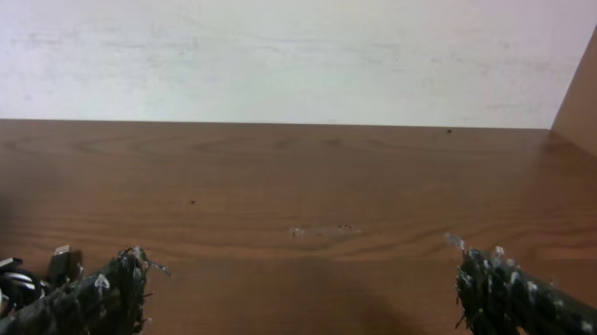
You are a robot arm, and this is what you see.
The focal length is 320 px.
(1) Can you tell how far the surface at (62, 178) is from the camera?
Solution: 42.7 centimeters
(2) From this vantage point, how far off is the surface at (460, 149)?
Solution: 56.0 centimeters
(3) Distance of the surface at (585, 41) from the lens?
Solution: 57.0 centimeters
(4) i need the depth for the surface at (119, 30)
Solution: 52.1 centimeters
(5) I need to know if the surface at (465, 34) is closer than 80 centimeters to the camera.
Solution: yes
